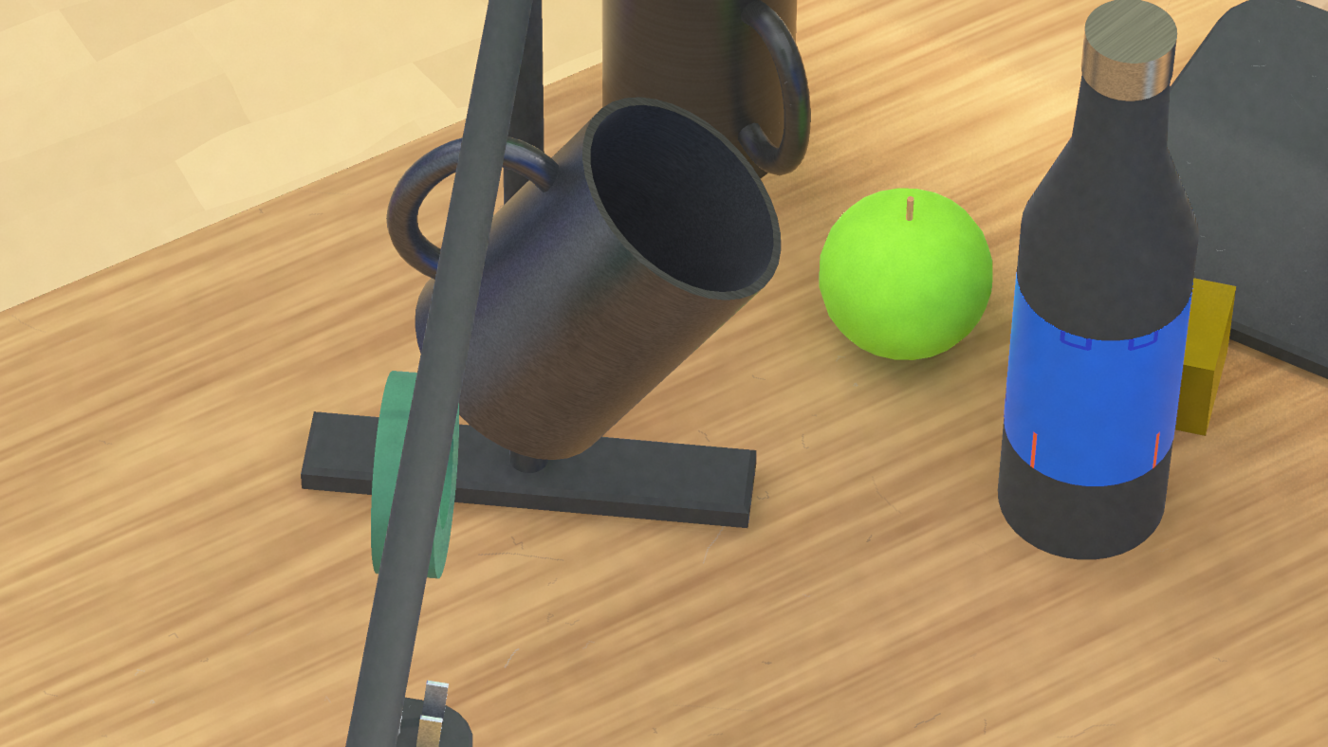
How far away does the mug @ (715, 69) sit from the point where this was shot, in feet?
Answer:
6.1
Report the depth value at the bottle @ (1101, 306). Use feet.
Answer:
5.5
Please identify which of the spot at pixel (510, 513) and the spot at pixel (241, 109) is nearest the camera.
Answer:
spot at pixel (510, 513)
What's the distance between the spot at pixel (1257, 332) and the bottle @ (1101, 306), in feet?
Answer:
0.6
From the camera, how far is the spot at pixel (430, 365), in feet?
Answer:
4.9
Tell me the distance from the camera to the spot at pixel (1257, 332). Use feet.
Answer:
6.0
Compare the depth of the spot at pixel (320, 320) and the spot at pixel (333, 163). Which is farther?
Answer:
spot at pixel (333, 163)
